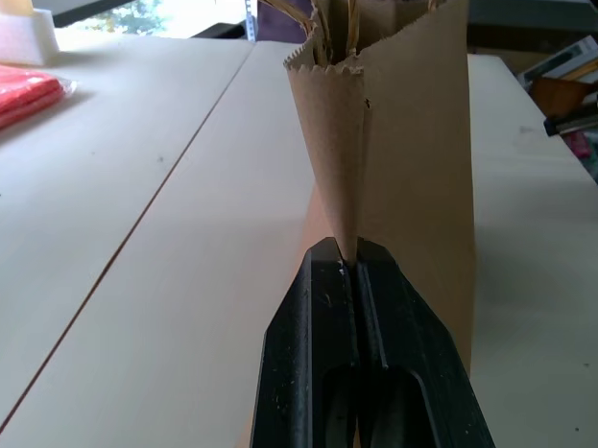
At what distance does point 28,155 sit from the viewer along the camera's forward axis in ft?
1.196

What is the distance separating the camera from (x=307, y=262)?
0.073m

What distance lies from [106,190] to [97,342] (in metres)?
0.157

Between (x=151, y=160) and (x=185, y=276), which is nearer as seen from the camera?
(x=185, y=276)

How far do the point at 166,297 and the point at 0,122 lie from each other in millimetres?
297

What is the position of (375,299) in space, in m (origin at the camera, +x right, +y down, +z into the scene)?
(0.013, 0.013, 0.066)

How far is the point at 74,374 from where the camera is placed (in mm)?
203

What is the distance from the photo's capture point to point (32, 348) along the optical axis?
8.42 inches

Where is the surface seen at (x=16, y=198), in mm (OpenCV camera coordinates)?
(-236, -22, 314)

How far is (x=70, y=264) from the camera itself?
0.860 feet

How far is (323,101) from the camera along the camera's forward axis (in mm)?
63

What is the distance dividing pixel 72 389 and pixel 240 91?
394 millimetres

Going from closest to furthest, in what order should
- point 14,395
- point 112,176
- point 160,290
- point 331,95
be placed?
point 331,95
point 14,395
point 160,290
point 112,176

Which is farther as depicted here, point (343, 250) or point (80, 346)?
point (80, 346)

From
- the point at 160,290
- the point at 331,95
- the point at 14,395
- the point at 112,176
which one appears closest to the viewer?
the point at 331,95

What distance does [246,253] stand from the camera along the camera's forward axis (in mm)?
275

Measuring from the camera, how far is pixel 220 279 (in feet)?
0.841

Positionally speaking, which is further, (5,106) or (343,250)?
(5,106)

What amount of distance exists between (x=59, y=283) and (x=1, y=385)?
0.068 meters

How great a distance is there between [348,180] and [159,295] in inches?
8.16

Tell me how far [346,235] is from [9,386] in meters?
0.220

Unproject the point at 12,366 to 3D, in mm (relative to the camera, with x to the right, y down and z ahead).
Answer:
(-157, 79, 206)

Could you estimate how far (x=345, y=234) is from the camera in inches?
2.98
